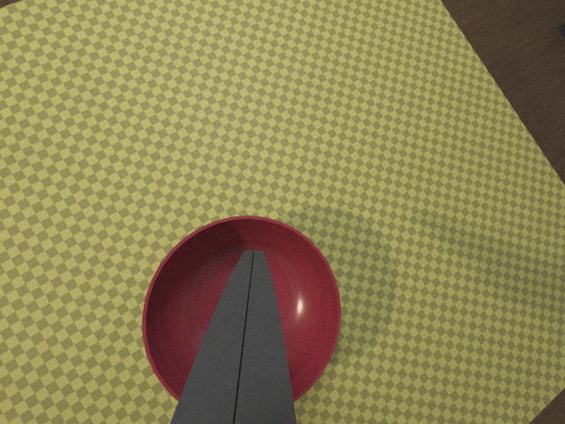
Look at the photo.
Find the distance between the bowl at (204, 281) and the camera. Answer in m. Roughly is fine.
About 0.24m.

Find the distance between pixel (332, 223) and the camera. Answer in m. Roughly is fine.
About 0.27m.

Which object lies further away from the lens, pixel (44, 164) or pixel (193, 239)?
Pixel (44, 164).

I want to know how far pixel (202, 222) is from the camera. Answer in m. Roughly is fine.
About 0.26m.

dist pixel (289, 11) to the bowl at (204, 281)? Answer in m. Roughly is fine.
About 0.36m.

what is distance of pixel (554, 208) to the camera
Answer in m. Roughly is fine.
About 0.31m.

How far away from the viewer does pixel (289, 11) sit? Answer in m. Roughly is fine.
About 0.30m.

